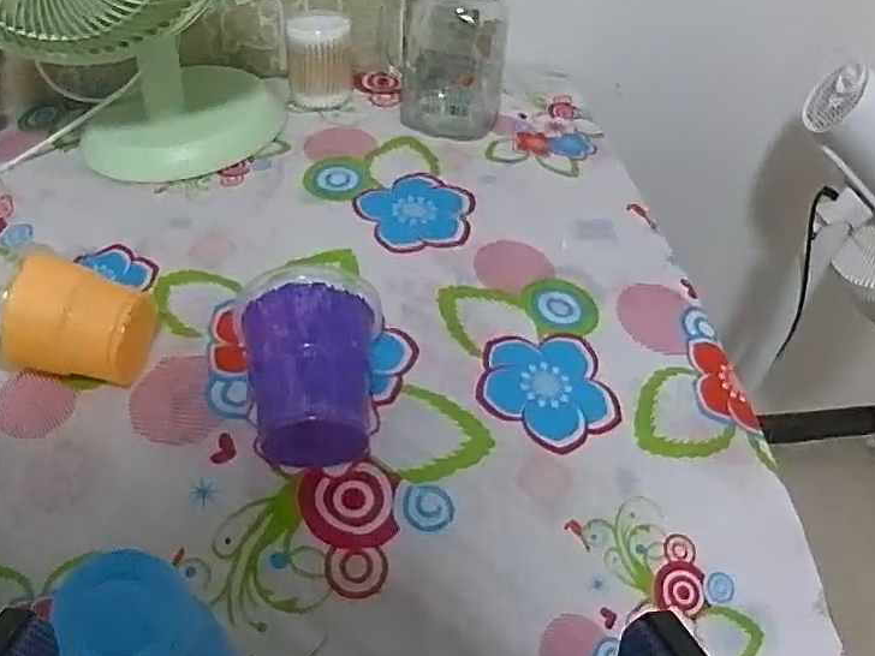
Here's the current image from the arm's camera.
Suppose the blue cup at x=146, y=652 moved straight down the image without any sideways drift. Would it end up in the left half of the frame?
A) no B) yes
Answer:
B)
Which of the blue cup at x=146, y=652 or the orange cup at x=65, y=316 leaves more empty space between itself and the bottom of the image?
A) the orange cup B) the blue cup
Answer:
A)
